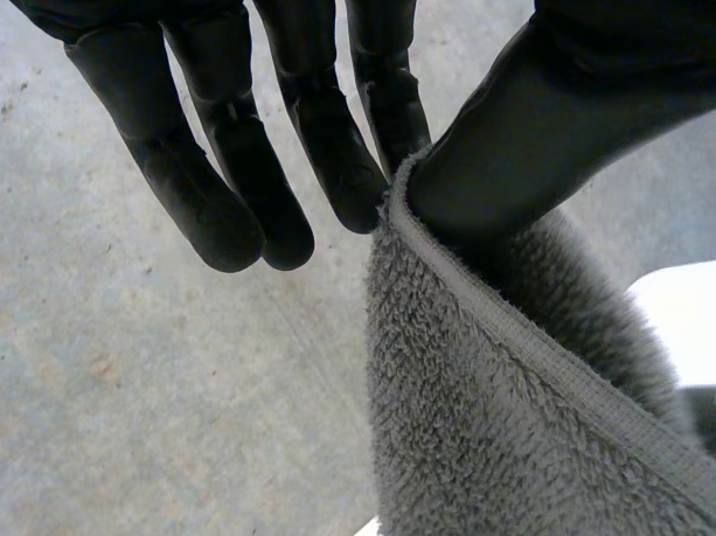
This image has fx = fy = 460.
[request] What is the distance between the camera and the spot at (x=37, y=343)?
Options: 336 millimeters | 1045 millimeters | 593 millimeters
[reply] 593 millimeters
[request] Which is further off, the spot at (x=486, y=43) or the spot at (x=326, y=143)?
Options: the spot at (x=486, y=43) | the spot at (x=326, y=143)
[reply] the spot at (x=486, y=43)
[request] Measure how far the spot at (x=14, y=482) and the spot at (x=101, y=521) are from each other.
Options: 114 millimeters | 227 millimeters
[reply] 114 millimeters
